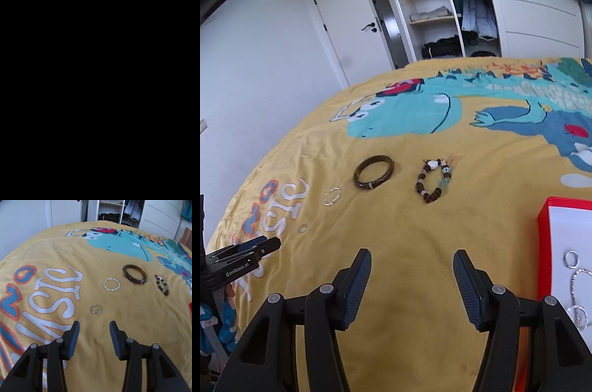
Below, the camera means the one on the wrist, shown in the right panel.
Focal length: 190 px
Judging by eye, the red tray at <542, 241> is 5.7 inches from the camera.
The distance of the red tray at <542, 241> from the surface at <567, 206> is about 2.1 inches.
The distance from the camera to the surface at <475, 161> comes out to 10.4 inches.
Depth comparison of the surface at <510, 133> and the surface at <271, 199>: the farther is the surface at <271, 199>.
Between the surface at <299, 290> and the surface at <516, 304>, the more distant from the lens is the surface at <299, 290>.
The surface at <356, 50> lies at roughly 58.1 inches from the camera.
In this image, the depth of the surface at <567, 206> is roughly 5.5 inches.
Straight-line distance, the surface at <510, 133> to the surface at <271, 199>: 21.6 inches.
